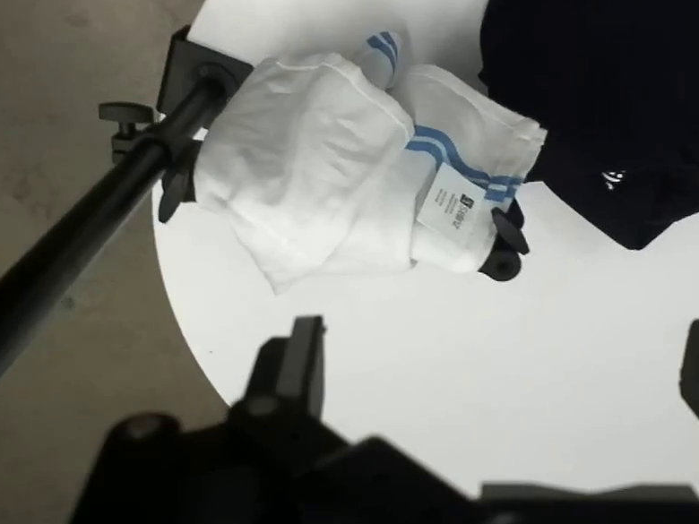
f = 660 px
Estimate the distance between the camera and the black stand at (27, 283). Measure in centimetres. Answer: 35.0cm.
Let me know the depth of pixel (688, 76). Measure in centimetres. Answer: 55.2cm.
Can you see whether pixel (0, 451) or pixel (527, 35) is farther from the camera? Answer: Pixel (0, 451).
which of pixel (28, 201) and pixel (540, 87) does the camera see from farther away Answer: Pixel (28, 201).
What distance is pixel (691, 102) from the camera at? Measure in centimetres. Answer: 55.9cm.
